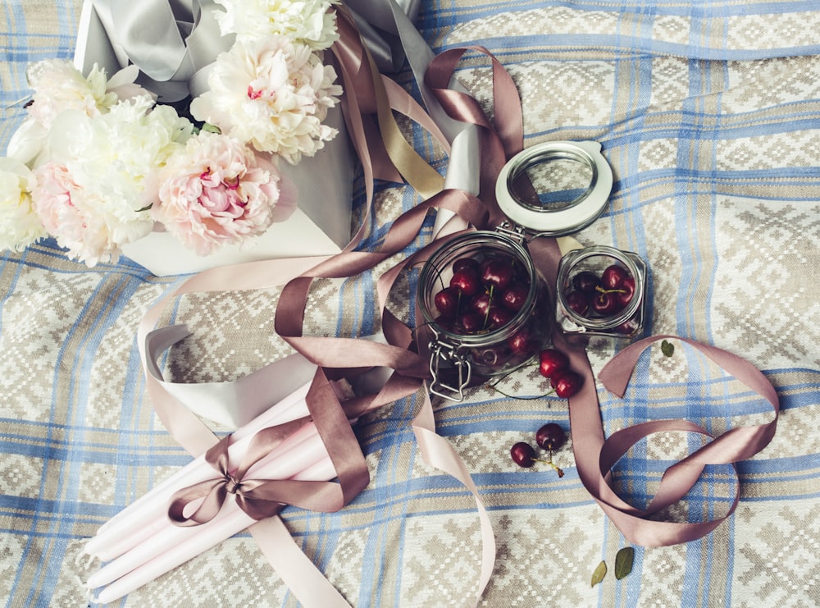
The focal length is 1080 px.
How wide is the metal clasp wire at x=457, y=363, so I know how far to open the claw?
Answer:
3.1 cm.
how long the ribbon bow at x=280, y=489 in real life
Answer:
15.8 cm.
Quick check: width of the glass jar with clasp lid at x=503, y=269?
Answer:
9.6 cm.
